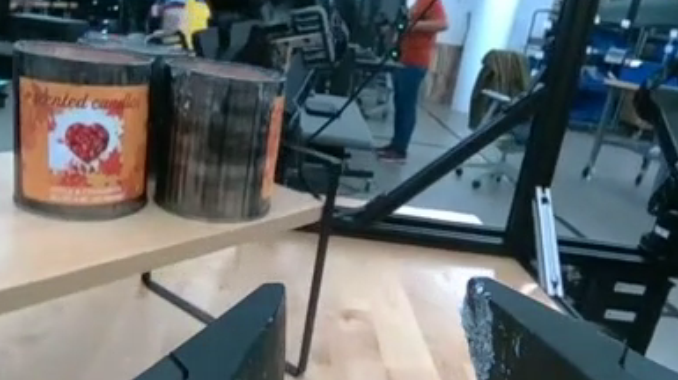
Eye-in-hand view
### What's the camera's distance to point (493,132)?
77cm.

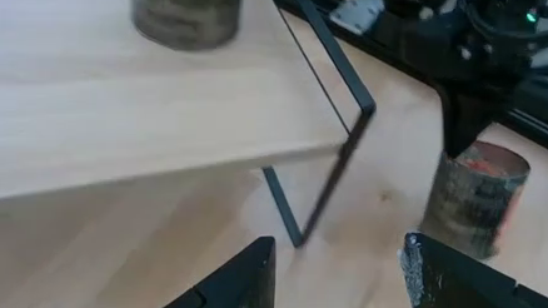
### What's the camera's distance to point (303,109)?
27cm.

